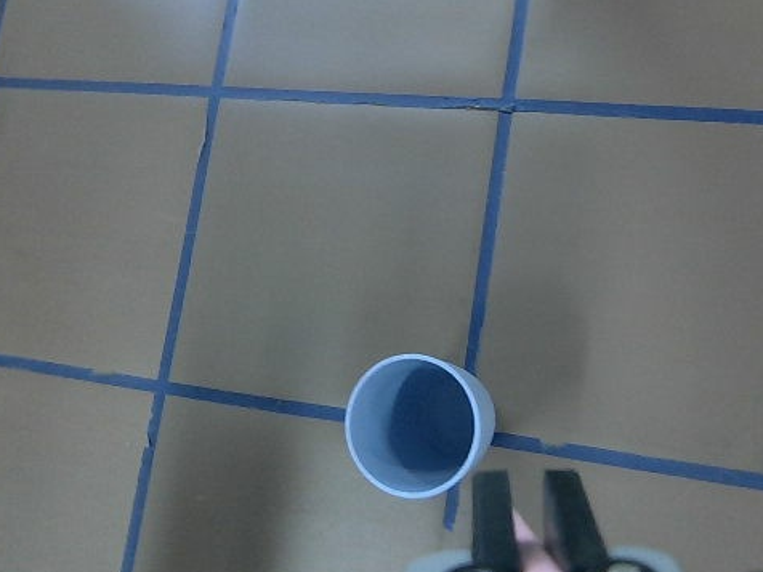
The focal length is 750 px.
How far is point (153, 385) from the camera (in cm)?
57.4
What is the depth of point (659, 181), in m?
0.511
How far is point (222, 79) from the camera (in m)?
0.607
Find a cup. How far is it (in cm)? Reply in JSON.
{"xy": [420, 418], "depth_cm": 51.6}
